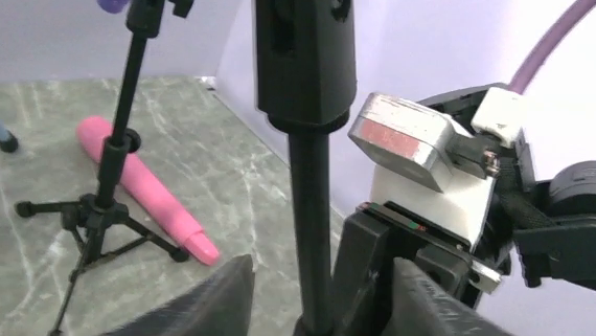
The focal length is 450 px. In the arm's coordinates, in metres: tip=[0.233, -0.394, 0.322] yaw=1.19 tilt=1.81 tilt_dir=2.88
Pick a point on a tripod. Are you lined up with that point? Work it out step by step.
Tripod: at (92, 214)
Spot straight below the gripper: (323, 267)
Error right in the picture ≈ -0.130 m
Error up in the picture ≈ 0.198 m
Picture right, in the arm's axes = (cos(yaw), sin(yaw)) = (cos(1.19), sin(1.19)) = (0.372, 0.928)
Picture up, in the arm's axes = (-sin(yaw), cos(yaw)) = (-0.928, 0.372)
Move = error right × picture right + error up × picture up = -0.130 × (0.372, 0.928) + 0.198 × (-0.928, 0.372) = (-0.232, -0.047) m
Target = tip + move = (0.233, -0.394) + (-0.232, -0.047) = (0.001, -0.441) m
Length of the move = √((-0.232)² + (-0.047)²) = 0.237 m
Lined up (within 0.02 m)? 0.237 ≥ 0.02, so no
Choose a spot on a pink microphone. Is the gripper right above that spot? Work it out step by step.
Pink microphone: at (141, 182)
Spot straight below the gripper: (323, 267)
Error right in the picture ≈ -0.125 m
Error up in the picture ≈ 0.330 m
Picture right, in the arm's axes = (cos(yaw), sin(yaw)) = (cos(1.19), sin(1.19)) = (0.372, 0.928)
Picture up, in the arm's axes = (-sin(yaw), cos(yaw)) = (-0.928, 0.372)
Move = error right × picture right + error up × picture up = -0.125 × (0.372, 0.928) + 0.330 × (-0.928, 0.372) = (-0.353, 0.007) m
Target = tip + move = (0.233, -0.394) + (-0.353, 0.007) = (-0.120, -0.387) m
Length of the move = √((-0.353)² + 0.007²) = 0.353 m
Lined up (within 0.02 m)? 0.353 ≥ 0.02, so no
